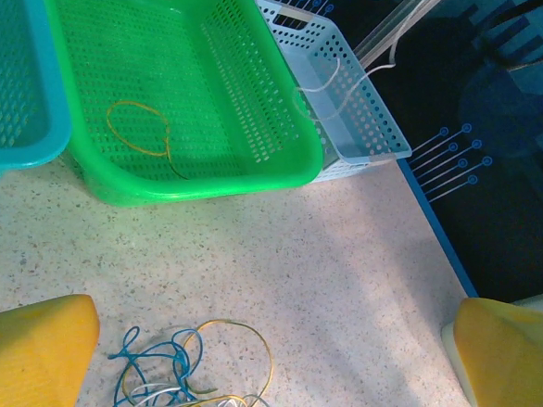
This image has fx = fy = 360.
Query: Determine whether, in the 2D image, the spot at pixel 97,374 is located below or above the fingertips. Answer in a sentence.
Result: In the 2D image, the spot at pixel 97,374 is below the fingertips.
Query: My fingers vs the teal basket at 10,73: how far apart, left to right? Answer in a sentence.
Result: I'd say 7.9 inches to the left.
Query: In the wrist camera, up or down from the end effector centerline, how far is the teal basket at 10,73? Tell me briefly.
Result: Around 1.0 inches up, I think.
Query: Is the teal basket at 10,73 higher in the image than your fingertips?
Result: Yes.
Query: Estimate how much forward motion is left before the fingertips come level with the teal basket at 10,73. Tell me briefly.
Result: 8.1 inches in the pointing direction.
